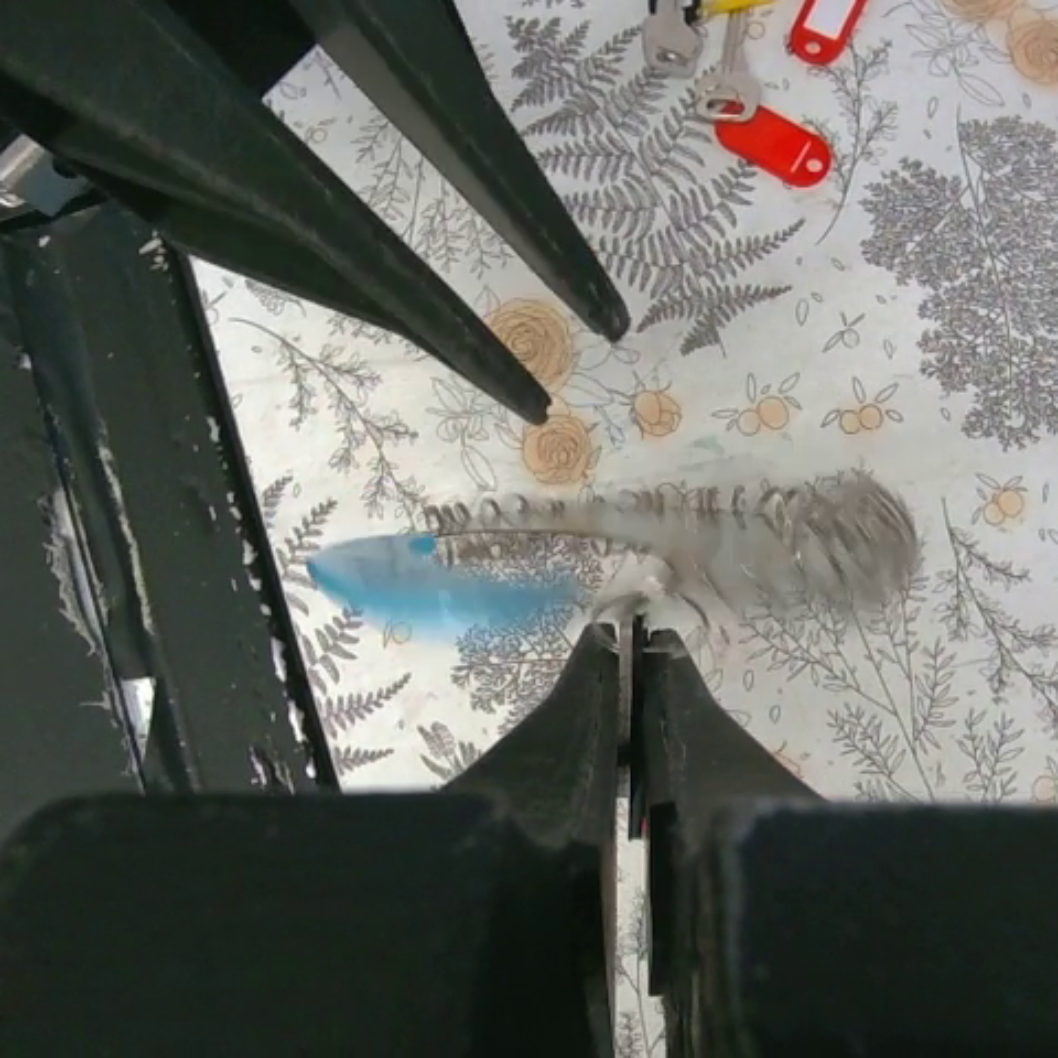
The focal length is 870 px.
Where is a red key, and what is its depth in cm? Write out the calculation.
Position in the image: (792, 153)
Edge pixels: (732, 121), (828, 171)
Apparent size = sqrt((828 - 732)**2 + (171 - 121)**2) = 108 px
True size ~ 4.2 cm
Depth = focal length * true size / apparent size = 870 * 4.2 / 108 = 33.8 cm
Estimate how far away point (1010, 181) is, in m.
0.332
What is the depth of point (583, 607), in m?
0.318
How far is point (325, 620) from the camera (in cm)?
32.1
